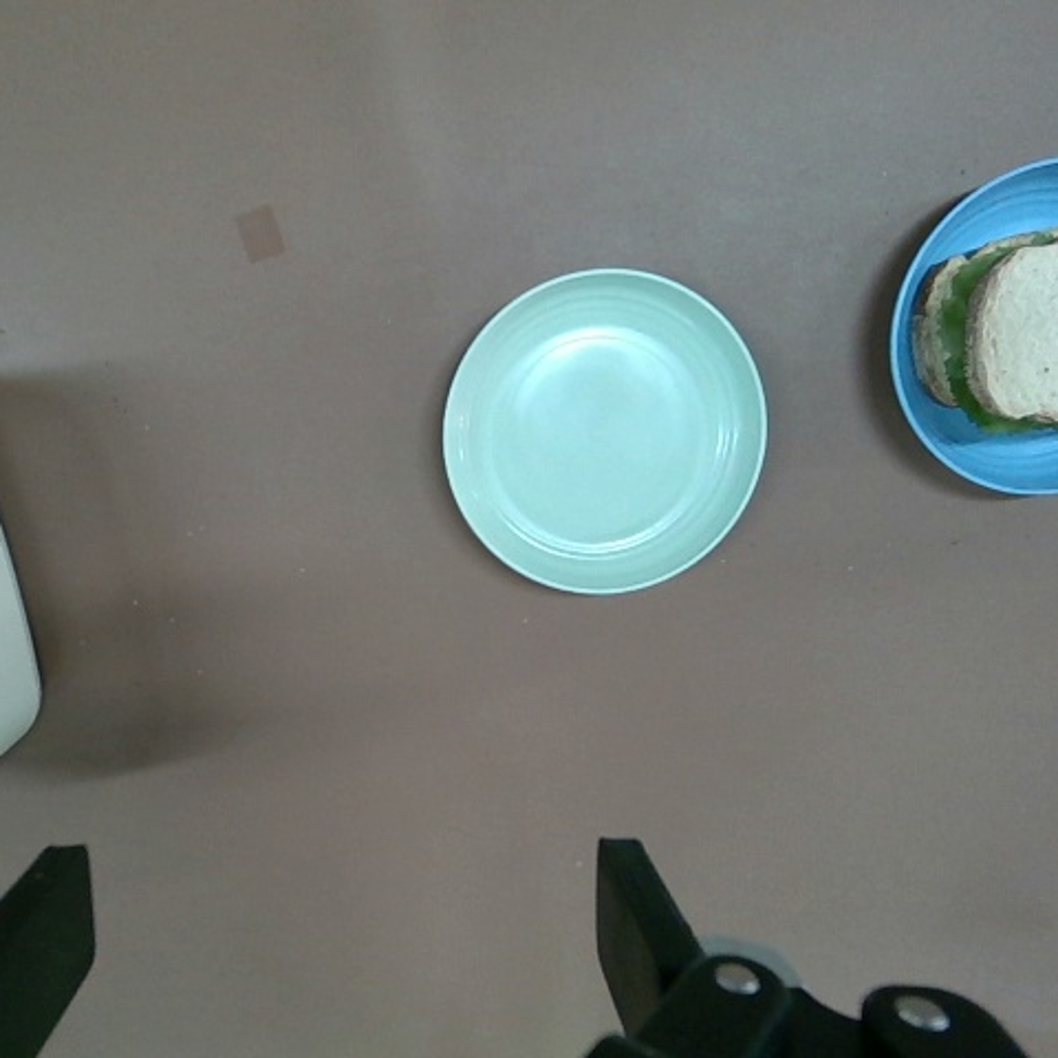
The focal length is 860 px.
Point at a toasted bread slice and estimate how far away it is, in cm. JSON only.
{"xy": [1037, 309], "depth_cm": 47.0}
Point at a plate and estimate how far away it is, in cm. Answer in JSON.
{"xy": [605, 406], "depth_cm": 54.0}
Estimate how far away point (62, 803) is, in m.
0.60
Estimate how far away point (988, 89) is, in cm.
51.1
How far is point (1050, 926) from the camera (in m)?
0.61
